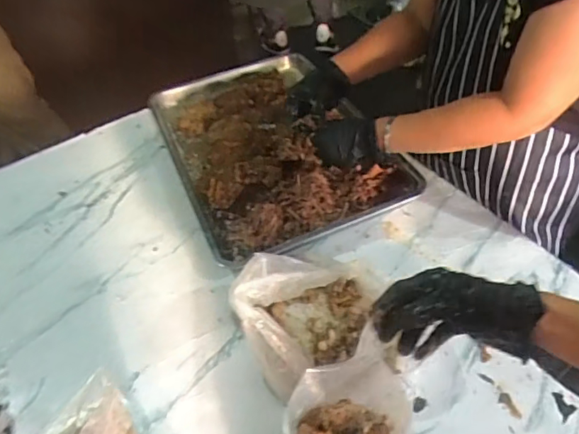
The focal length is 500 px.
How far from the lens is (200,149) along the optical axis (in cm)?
104.9

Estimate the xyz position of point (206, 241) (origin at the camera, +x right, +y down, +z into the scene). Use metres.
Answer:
(-0.139, 0.042, 0.848)

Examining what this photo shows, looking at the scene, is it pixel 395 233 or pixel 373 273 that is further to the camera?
pixel 395 233

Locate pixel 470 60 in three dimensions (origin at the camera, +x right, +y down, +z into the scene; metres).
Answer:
(0.287, -0.249, 0.794)

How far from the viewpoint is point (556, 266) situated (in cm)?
78.5

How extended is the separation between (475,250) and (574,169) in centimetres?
19.4

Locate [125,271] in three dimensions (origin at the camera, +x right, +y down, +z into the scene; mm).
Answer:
(-275, 92, 851)

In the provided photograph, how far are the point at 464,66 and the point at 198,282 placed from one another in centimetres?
55.5

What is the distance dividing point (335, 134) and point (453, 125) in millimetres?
187

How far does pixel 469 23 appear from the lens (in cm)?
76.0

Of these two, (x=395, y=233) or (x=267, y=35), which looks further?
(x=267, y=35)

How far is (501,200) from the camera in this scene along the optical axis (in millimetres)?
801

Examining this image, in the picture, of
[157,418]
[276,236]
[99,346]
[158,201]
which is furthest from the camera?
[158,201]

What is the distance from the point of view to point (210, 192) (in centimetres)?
93.3

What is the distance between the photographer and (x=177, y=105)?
1178mm

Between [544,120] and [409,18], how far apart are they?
30.6 centimetres

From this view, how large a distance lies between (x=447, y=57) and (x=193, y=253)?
54.6 cm

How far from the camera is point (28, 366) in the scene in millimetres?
743

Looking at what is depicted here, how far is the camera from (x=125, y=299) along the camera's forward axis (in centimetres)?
80.8

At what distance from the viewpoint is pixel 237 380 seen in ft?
2.283

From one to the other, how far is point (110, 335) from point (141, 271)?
0.400 ft

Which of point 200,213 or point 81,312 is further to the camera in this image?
point 200,213

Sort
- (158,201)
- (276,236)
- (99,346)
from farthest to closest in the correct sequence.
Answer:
(158,201), (276,236), (99,346)
